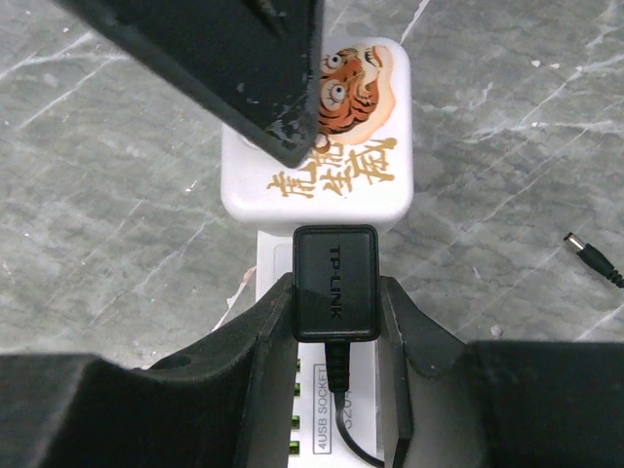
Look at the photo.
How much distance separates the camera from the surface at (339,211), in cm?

About 12.0 centimeters.

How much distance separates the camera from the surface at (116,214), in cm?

About 21.9 centimeters.

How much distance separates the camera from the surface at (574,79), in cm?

About 21.2 centimeters.

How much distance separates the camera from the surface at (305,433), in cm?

About 18.3 centimeters.

